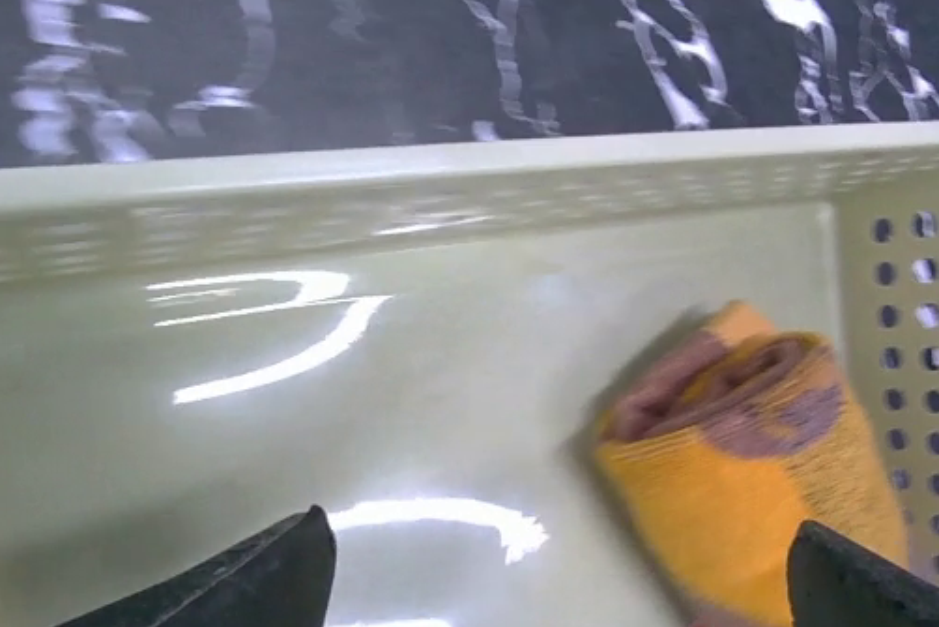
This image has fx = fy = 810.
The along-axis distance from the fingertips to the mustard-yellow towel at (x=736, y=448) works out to 4.9cm.
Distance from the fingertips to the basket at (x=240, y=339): 9.7cm.
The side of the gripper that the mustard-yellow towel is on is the right.
